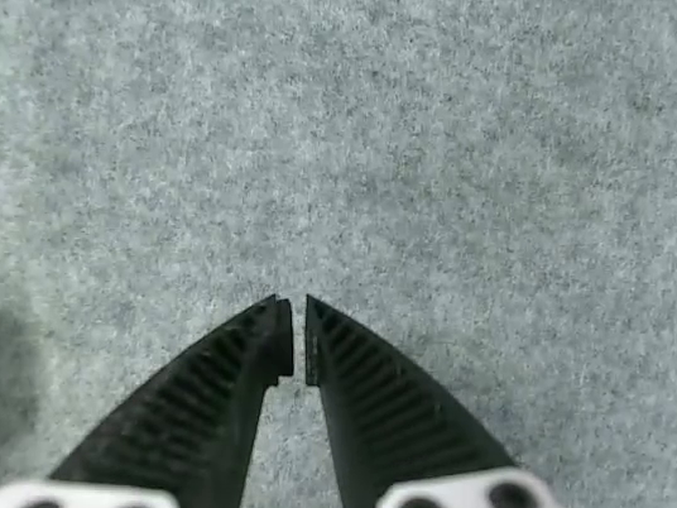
point (356, 418) depth from viewpoint ... 9.6 centimetres.
range to point (459, 196) ... 18.4 centimetres.
point (211, 226) depth estimate ... 17.2 centimetres.
depth of point (471, 111) ... 18.1 centimetres.
deeper of point (104, 17) and point (652, 104) ... Point (652, 104).
distance between point (652, 104) and point (356, 418) ... 15.7 centimetres.
point (383, 257) camera depth ... 18.2 centimetres.
